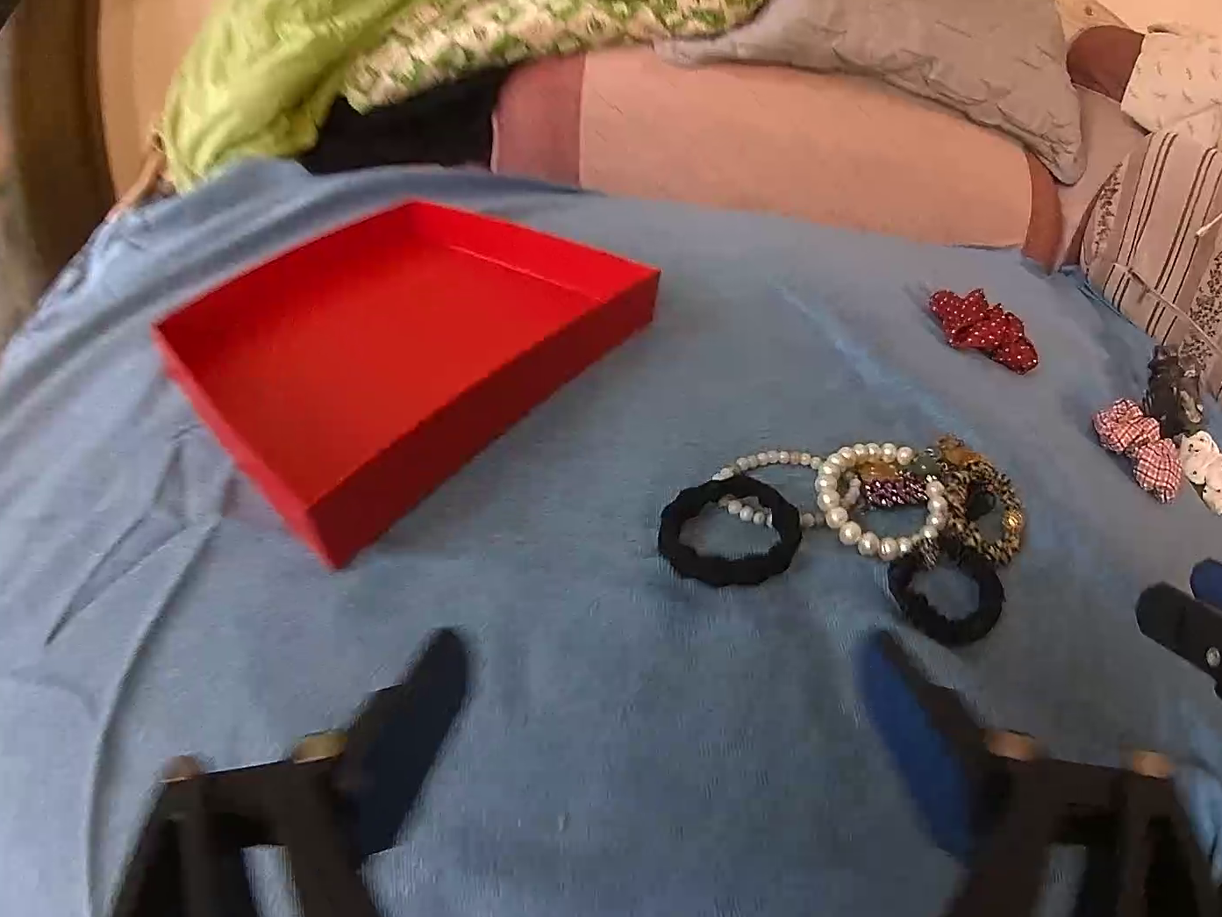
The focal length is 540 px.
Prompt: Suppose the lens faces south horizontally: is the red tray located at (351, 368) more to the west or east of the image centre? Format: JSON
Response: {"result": "east"}

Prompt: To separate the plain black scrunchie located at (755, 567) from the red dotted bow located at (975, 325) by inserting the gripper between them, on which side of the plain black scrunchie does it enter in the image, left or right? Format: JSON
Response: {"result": "right"}

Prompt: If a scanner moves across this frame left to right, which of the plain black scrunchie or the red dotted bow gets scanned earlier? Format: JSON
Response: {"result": "the plain black scrunchie"}

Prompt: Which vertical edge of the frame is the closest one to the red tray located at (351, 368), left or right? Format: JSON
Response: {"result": "left"}

